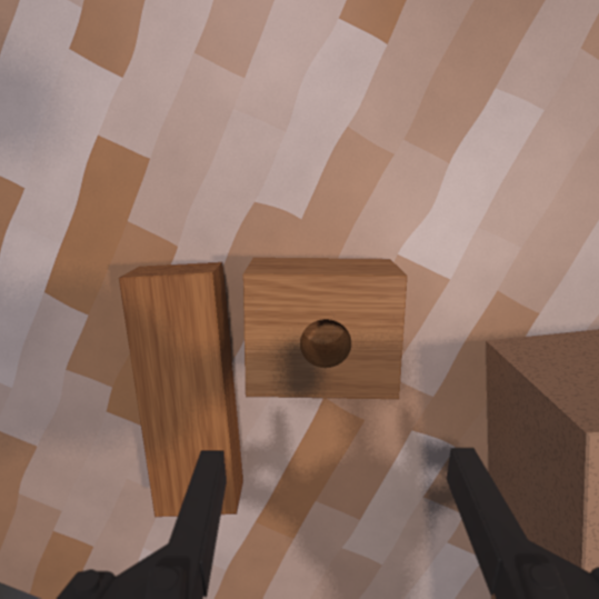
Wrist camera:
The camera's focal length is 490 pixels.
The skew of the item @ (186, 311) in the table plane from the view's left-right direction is 87 degrees.
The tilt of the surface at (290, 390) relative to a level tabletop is 0 degrees.
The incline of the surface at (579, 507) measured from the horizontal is 88 degrees.
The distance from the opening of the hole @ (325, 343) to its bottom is 0.03 meters.
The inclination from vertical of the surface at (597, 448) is 90 degrees.
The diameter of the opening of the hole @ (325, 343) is 0.02 meters.
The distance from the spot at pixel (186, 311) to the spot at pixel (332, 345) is 0.07 meters.
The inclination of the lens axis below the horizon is 76 degrees.
